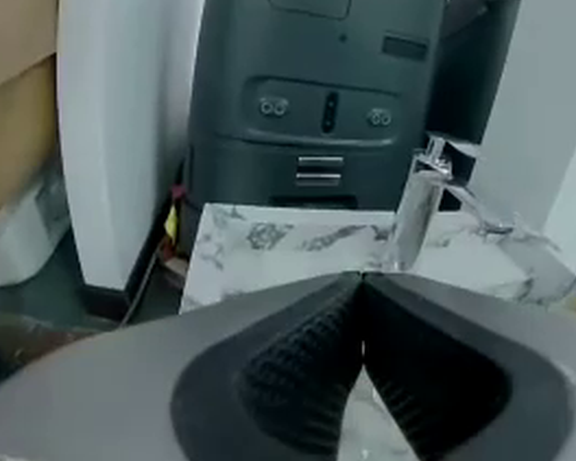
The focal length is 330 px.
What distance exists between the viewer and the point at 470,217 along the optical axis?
429 mm

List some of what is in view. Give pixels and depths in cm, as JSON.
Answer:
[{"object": "faucet", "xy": [422, 195], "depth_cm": 32.0}]

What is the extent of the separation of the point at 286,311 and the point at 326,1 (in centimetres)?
60.9

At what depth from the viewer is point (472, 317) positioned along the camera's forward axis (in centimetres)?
7.6

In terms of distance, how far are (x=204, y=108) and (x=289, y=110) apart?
0.184 metres

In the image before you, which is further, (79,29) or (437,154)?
(79,29)

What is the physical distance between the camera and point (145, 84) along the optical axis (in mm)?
693

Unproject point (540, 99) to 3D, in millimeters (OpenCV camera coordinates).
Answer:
(459, -213, 453)

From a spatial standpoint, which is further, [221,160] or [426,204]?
[221,160]

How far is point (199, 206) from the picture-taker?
78.4cm

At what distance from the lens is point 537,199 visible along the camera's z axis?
49.7 centimetres

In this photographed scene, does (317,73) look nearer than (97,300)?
Yes

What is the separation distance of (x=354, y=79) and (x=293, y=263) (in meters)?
0.420

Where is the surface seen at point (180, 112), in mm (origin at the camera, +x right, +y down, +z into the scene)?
(-352, -350, 997)

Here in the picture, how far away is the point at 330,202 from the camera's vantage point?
30.30 inches

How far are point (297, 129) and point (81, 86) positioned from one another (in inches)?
16.35

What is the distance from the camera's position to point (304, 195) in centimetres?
75.0

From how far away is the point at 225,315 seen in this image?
0.298 ft
